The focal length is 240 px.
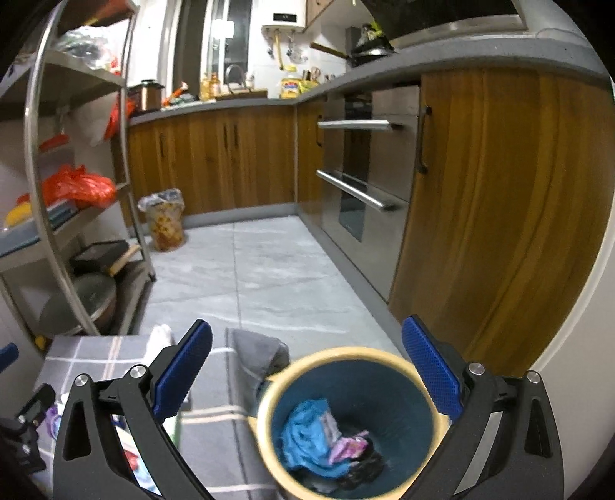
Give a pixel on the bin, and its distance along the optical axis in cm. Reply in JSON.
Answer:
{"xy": [346, 423], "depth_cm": 43.8}

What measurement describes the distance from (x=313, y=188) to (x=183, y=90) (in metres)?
1.57

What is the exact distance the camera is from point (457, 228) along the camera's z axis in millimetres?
397

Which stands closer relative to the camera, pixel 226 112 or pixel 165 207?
pixel 165 207

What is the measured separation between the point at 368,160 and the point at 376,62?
0.31 metres

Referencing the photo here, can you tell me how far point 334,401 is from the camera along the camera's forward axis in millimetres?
407

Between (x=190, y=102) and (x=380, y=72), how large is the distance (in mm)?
1772

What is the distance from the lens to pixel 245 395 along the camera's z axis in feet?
1.11

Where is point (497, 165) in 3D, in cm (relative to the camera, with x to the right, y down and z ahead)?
(31.2, -14.7, 27.8)

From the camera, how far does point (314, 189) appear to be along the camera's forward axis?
3.978 feet

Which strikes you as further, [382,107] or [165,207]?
[165,207]

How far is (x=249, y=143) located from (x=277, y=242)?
64.8cm

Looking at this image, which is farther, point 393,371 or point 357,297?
point 357,297

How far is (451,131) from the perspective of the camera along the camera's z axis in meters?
0.35

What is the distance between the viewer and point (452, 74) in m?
0.29

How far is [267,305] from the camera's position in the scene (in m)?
0.85

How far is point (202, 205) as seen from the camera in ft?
4.63

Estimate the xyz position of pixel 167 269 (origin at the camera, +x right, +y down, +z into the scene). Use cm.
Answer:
(-70.9, 7.7, 103.4)
